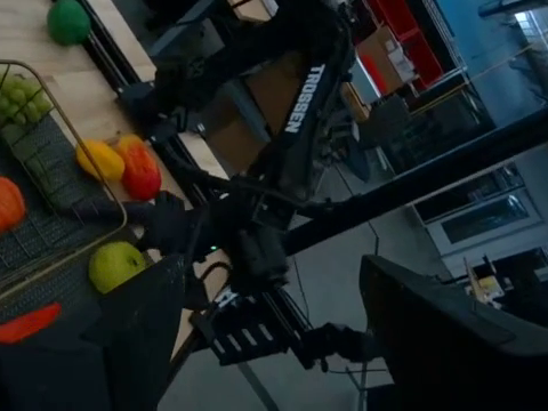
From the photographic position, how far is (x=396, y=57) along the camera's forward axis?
266.4 cm

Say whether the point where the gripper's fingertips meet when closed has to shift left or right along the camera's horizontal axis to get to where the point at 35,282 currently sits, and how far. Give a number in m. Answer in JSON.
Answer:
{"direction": "left", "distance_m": 0.289}

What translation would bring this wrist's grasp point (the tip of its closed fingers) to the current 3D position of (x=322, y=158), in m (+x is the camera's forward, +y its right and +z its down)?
(0.399, 0.064, -0.084)

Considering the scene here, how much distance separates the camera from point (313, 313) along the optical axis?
2855 millimetres

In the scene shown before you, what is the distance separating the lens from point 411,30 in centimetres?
376.5

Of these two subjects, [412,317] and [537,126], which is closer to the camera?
[412,317]

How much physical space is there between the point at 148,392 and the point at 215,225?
402 mm

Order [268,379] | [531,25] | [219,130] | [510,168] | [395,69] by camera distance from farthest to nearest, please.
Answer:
[510,168]
[531,25]
[395,69]
[219,130]
[268,379]

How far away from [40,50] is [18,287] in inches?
16.07

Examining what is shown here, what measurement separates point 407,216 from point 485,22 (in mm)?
3069

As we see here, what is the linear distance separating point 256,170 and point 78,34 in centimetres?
43.7

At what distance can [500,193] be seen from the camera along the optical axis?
592.4 centimetres

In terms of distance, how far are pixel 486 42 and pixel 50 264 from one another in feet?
16.871

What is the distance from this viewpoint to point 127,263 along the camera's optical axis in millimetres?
488

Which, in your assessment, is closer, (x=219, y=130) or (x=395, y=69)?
(x=219, y=130)

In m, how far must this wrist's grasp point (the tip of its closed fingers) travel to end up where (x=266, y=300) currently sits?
0.704

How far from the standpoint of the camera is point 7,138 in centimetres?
43.7

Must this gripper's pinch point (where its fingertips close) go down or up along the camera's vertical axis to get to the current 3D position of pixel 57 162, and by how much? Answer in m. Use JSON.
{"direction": "up", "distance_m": 0.083}

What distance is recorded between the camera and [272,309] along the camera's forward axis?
2.598 feet

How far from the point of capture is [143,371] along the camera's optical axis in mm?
70

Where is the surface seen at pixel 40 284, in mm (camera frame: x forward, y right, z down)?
(423, -284, 97)

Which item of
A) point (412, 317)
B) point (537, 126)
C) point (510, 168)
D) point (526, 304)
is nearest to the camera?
point (412, 317)

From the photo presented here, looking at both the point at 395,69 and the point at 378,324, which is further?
the point at 395,69

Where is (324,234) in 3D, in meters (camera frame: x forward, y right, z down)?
(0.684, 0.090, 0.053)

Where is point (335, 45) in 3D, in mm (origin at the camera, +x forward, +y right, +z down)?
(475, 76, -202)

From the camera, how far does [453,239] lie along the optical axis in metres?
6.119

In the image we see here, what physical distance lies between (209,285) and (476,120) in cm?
499.6
